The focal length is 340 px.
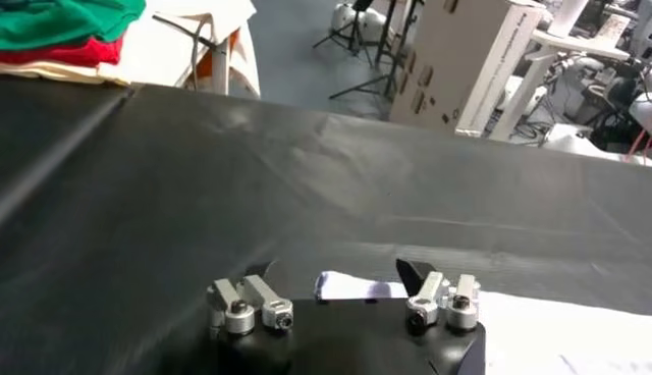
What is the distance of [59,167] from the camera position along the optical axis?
0.26 m

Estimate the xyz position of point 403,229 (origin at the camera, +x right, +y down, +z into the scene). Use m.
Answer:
(0.064, 0.034, 0.277)

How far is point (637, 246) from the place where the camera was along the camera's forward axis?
1.055ft

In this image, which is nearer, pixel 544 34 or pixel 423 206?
pixel 423 206

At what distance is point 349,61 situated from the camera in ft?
9.46

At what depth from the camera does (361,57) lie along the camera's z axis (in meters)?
3.00

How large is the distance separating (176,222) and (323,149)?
0.525ft

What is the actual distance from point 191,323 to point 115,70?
1.000ft

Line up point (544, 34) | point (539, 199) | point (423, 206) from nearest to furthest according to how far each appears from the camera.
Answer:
point (423, 206)
point (539, 199)
point (544, 34)

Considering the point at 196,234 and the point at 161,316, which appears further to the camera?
the point at 196,234

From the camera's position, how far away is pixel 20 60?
33.5 cm

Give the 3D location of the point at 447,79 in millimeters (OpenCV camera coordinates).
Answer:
(468, -416, 1283)

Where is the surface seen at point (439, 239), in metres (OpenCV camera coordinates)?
(0.093, 0.043, 0.275)

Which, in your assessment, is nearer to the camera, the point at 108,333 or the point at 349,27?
the point at 108,333

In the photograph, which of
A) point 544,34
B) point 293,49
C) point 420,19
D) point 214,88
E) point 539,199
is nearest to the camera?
point 539,199

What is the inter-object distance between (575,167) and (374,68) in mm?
2639

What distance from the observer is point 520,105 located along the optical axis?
1.36 metres

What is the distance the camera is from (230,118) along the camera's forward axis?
0.35 meters

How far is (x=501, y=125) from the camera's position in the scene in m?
1.44

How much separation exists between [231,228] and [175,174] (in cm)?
7.5

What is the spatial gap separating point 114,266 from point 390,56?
10.584 feet

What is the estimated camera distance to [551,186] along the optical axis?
37.2 cm

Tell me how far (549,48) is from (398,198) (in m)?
1.19
